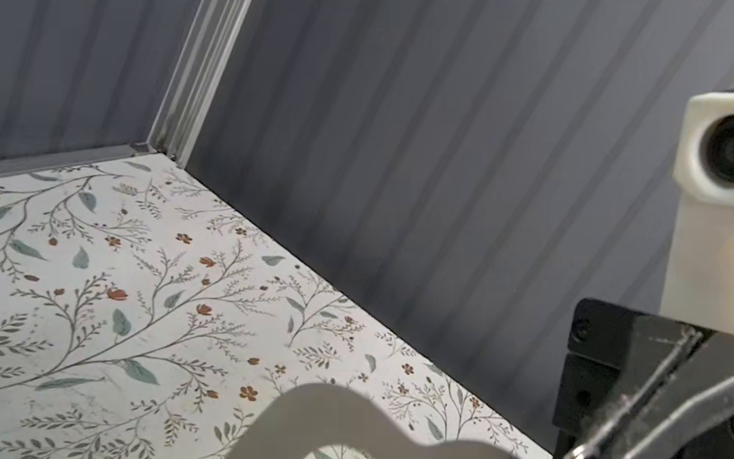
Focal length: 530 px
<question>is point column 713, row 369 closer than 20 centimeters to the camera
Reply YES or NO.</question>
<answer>YES</answer>
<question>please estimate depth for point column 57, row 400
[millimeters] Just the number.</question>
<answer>479</answer>
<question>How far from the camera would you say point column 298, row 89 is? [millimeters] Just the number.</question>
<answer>758</answer>
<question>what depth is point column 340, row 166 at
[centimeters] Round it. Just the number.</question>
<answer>76</answer>
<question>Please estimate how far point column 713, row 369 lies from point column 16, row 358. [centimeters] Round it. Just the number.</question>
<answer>51</answer>
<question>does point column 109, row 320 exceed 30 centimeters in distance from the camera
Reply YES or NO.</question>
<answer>YES</answer>
